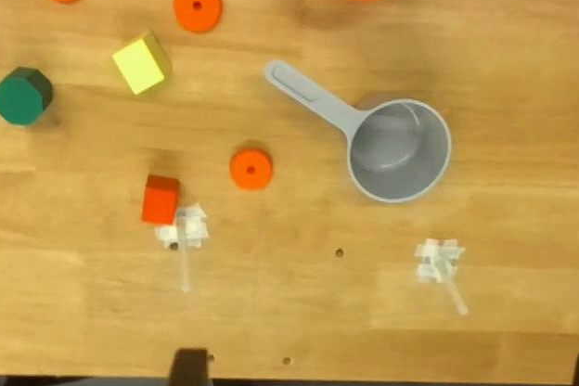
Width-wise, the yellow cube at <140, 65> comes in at 0.04 m.
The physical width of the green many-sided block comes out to 0.05 m.
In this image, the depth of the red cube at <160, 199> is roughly 0.58 m.
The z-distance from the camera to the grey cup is 0.61 m.
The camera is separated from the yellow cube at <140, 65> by 0.53 m.
